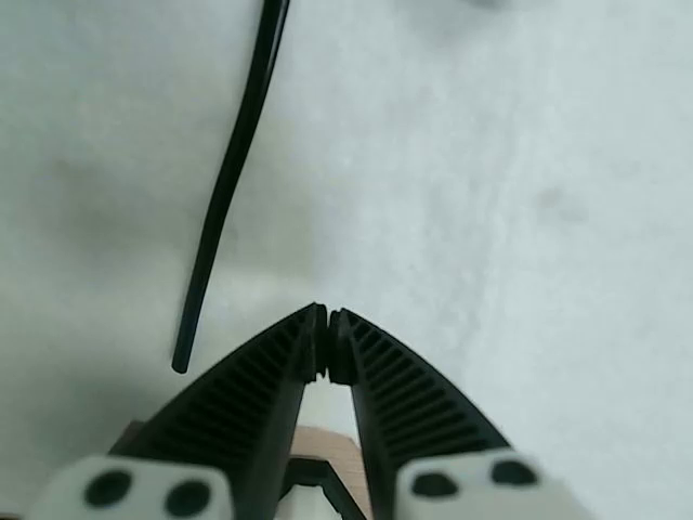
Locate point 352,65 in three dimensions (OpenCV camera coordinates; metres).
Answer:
(0.003, -0.044, 0.115)

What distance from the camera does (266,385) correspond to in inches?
4.02

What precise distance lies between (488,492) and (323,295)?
78mm

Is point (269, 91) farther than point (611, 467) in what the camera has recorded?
No

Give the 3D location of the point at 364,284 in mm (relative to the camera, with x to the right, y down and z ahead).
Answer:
(7, 9, 140)

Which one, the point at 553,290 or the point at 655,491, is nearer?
the point at 553,290

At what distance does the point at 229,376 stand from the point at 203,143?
59 millimetres

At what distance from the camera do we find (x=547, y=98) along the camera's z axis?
0.380 ft

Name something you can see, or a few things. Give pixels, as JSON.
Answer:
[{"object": "black wire", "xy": [233, 184]}]

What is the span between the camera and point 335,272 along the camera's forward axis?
0.139 meters

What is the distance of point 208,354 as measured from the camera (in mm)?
153

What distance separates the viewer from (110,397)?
163 mm

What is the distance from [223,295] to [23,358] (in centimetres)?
7.1

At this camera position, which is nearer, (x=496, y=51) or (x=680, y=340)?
(x=496, y=51)

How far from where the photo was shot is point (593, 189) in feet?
0.409

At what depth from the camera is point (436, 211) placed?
0.129 metres

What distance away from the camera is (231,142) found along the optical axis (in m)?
0.125

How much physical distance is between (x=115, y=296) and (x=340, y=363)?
0.072 meters
